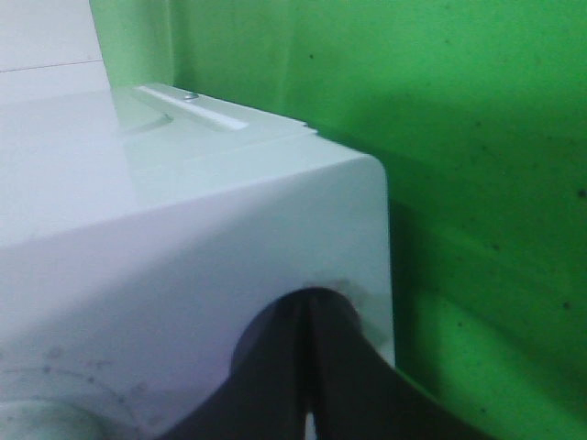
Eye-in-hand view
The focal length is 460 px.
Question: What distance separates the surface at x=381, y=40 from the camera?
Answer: It's 12.6 cm away.

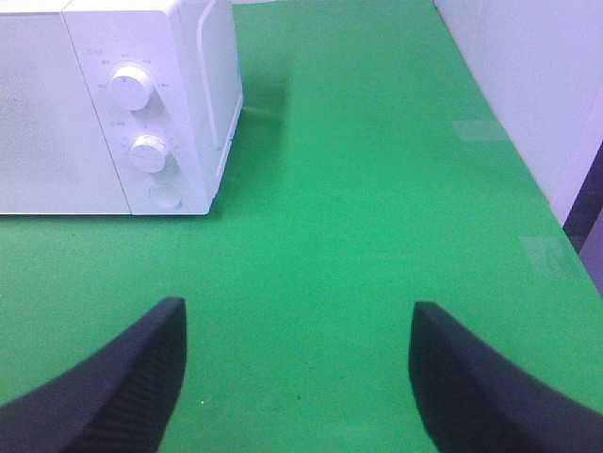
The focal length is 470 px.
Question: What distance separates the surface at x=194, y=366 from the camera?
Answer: It's 41.8 cm away.

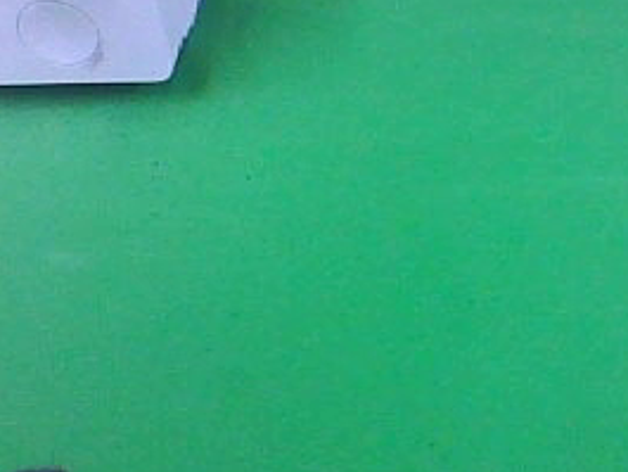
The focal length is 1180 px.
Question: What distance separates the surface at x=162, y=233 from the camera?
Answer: It's 49.0 cm away.

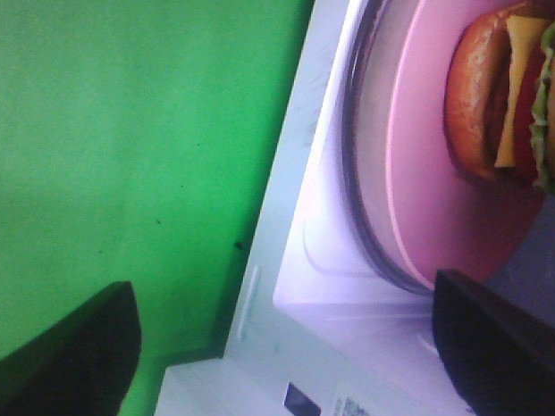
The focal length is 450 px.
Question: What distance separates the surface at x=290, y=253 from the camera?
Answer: It's 23.6 cm away.

